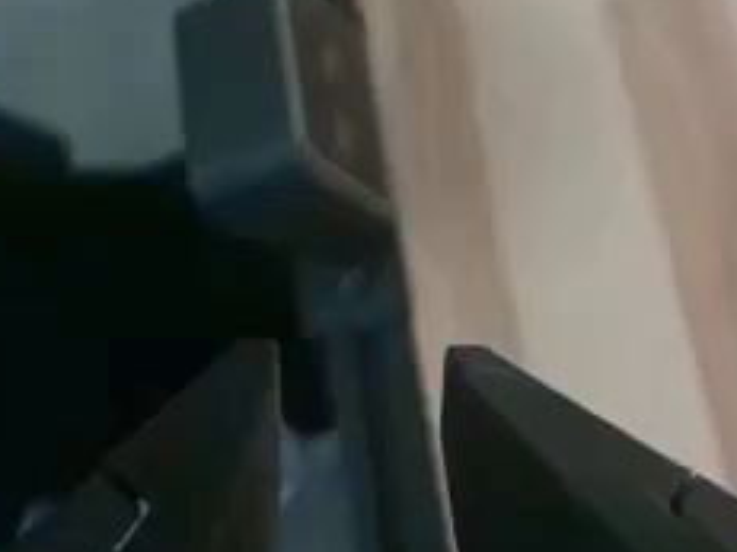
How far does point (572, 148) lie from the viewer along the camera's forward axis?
0.231 meters

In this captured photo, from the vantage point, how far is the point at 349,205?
0.211 metres

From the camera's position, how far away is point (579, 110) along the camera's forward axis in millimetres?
232

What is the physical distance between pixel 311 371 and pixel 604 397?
0.213 ft

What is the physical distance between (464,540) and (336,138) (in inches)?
4.80

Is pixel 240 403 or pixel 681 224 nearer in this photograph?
pixel 240 403

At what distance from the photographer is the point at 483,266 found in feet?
0.761

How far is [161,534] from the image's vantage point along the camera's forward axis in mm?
65

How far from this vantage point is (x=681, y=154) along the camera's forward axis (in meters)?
0.223

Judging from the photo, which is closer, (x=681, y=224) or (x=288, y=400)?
(x=681, y=224)

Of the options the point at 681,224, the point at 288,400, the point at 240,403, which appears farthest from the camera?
the point at 288,400

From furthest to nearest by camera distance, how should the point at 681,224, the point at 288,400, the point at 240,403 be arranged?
the point at 288,400 > the point at 681,224 > the point at 240,403

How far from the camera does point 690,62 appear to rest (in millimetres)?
226

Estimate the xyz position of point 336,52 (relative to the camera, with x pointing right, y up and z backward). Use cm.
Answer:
(-0.7, 4.9, -22.2)

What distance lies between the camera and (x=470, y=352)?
107 millimetres

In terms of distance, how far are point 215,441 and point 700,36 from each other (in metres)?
0.181

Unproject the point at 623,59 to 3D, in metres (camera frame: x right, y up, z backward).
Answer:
(0.056, 0.048, -0.231)

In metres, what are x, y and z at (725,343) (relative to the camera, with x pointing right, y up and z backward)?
(0.070, -0.013, -0.213)

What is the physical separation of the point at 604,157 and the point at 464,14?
0.050 meters

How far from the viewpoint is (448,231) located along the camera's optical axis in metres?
0.236

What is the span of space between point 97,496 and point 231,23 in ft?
0.485

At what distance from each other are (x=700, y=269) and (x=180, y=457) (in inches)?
6.40
